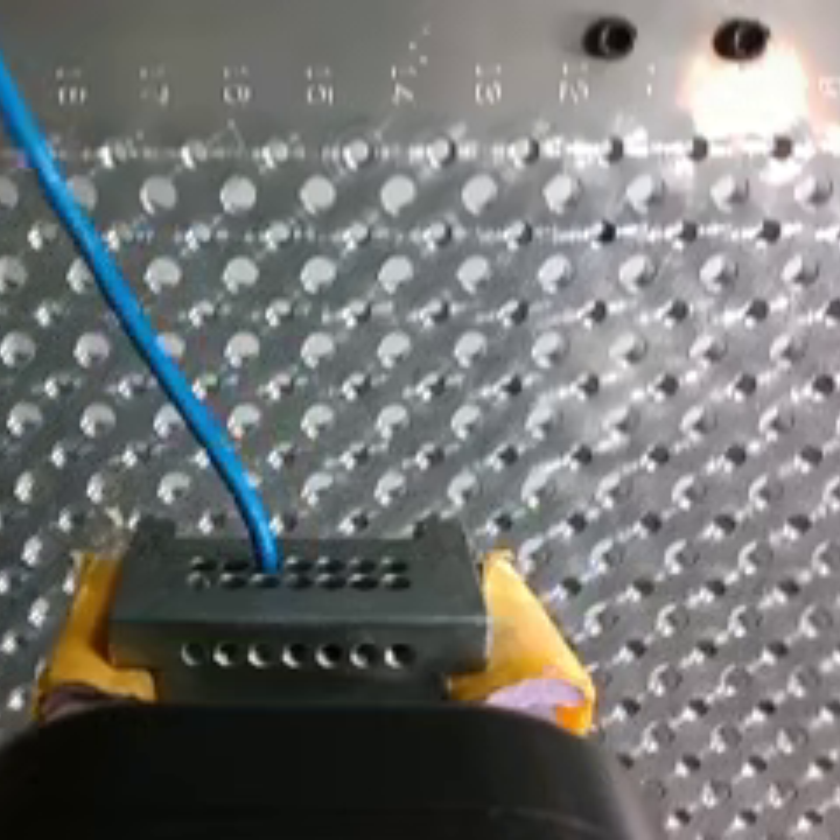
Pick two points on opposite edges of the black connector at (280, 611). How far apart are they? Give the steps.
Real span: about 4.1 cm
Edge pixels: (110, 609), (484, 614)
Span in the image = sqrt((484 - 110)^2 + (614 - 609)^2) = 374 px
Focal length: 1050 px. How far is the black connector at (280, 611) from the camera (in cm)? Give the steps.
Distance from the camera = focal length * real span / span in the image = 1050 * 4.1 / 374 = 11.5 cm
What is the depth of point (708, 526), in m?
0.291
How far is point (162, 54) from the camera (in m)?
0.251
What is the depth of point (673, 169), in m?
0.257
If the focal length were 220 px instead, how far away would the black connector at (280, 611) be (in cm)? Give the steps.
Distance from the camera = focal length * real span / span in the image = 220 * 4.1 / 374 = 2.4 cm
